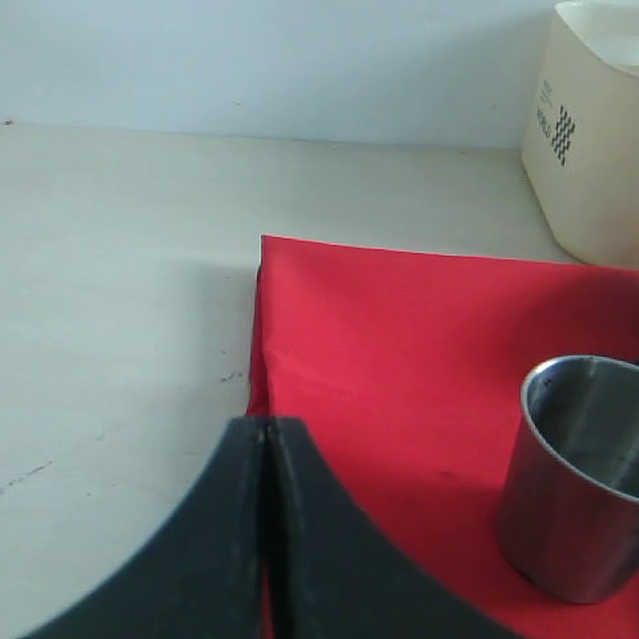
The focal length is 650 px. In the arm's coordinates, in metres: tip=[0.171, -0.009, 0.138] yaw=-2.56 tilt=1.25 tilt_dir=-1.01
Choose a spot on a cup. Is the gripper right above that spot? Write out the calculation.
Cup: pixel (605, 466)
Going straight down, the gripper lands: below the image
Offset right in the image ≈ 0.161 m
Offset up in the image ≈ 0.108 m
Image right, in the arm's axes = (cos(yaw), sin(yaw)) = (cos(-2.56), sin(-2.56)) = (-0.836, -0.549)
Image up, in the arm's axes = (-sin(yaw), cos(yaw)) = (0.549, -0.836)
Move = offset right × image right + offset up × image up = 0.161 × (-0.836, -0.549) + 0.108 × (0.549, -0.836) = (-0.075, -0.179) m
Target = tip + move = (0.171, -0.009) + (-0.075, -0.179) = (0.096, -0.188) m
Length of the move = √((-0.075)² + (-0.179)²) = 0.194 m
Lined up (within 0.02 m)? 0.194 ≥ 0.02, so no
